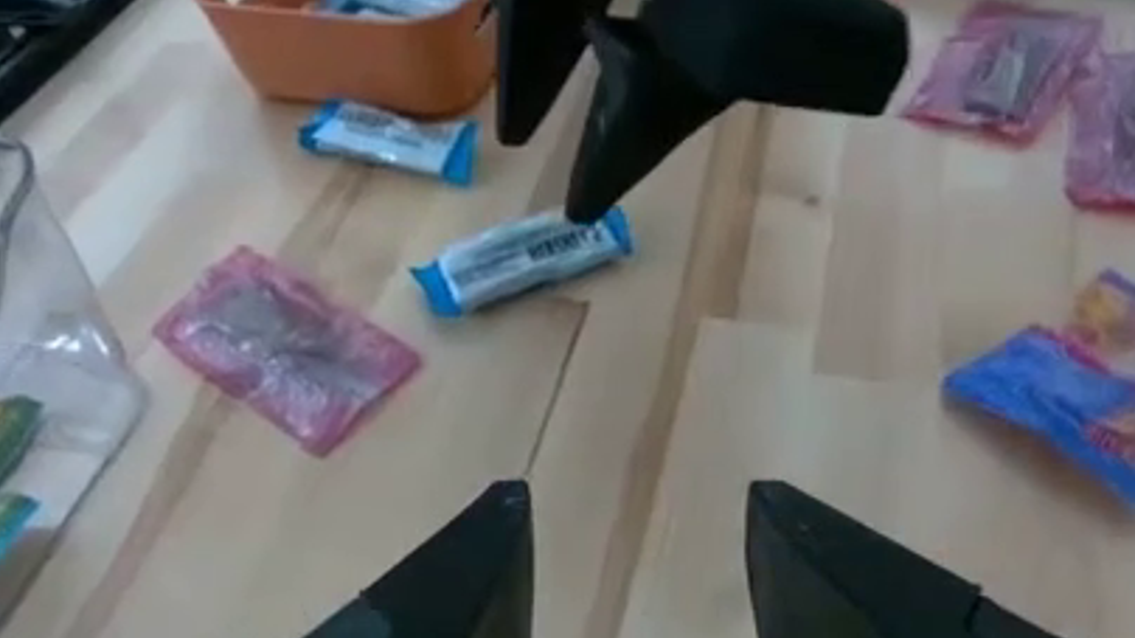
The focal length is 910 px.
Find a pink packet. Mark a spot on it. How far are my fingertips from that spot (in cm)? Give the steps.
Where the fingertips would meet: at (643, 518), depth ≈ 11.0 cm
Pink packet: at (279, 347), depth ≈ 36.3 cm
Forward = object depth - fingertip depth = 36.3 - 11.0 = 25.3 cm
Right of the fingertips ≈ -12.1 cm
Down from the fingertips ≈ -2.4 cm
Distance = √(forward² + right² + down²) = √(25.3² + (-12.1)² + (-2.4)²) = 28.1 cm
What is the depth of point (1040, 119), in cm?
40.3
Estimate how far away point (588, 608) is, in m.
0.28
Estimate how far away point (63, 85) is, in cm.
52.1
